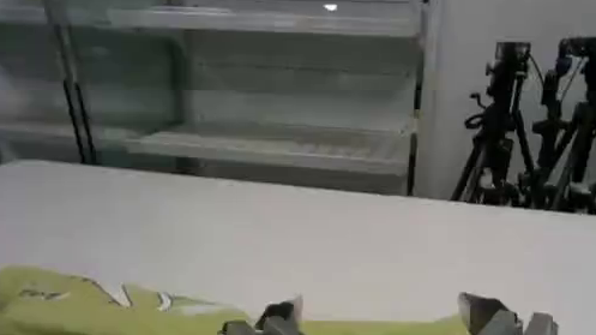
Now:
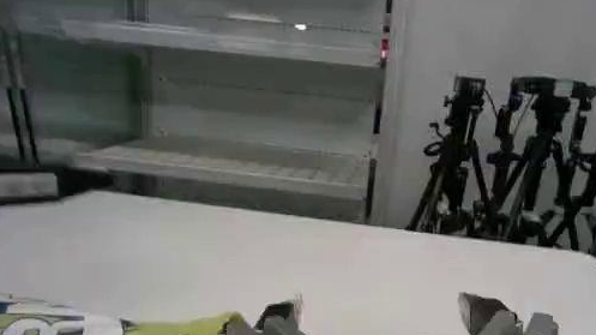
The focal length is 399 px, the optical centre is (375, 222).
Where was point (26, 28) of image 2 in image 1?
[77, 20]
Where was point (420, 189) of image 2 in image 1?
[462, 162]
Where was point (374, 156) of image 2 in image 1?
[415, 132]
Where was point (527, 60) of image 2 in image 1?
[574, 21]
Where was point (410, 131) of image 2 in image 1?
[450, 104]
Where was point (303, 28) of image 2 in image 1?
[337, 6]
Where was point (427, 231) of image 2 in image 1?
[470, 206]
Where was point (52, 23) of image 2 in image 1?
[99, 14]
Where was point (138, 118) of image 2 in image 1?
[181, 103]
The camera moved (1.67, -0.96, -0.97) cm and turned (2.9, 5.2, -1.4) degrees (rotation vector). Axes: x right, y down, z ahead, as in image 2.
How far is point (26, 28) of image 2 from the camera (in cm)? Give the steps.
Match in image 1: (77, 20)
Lens distortion: small
Corrected for the turn = (77, 20) rotated by (-2.9, -5.2, 1.4) degrees = (30, 23)
Disparity in y = 23 - 28 = -5 px, too small to triangulate
Depth by eye ~ 103.3 cm
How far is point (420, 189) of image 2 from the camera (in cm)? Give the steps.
Match in image 1: (462, 162)
Lens distortion: small
Corrected for the turn = (462, 162) rotated by (-2.9, -5.2, 1.4) degrees = (425, 185)
Disparity in x = 425 - 420 = 5 px, too small to triangulate
Depth by eye ~ 161.9 cm
